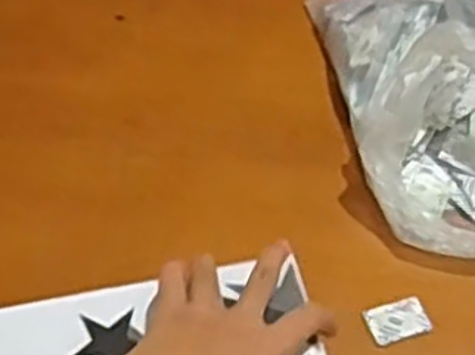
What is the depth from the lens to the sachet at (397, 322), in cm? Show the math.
Opposite edges: (367, 331), (427, 313)
True size across the line of sight ≈ 4.4 cm
Size in the image = √((427 - 367)² + (331 - 313)²) = 63 px
Focal length ≈ 930 px
Distance = focal length · true size / size in the image = 930 · 4.4 / 63 = 65.0 cm
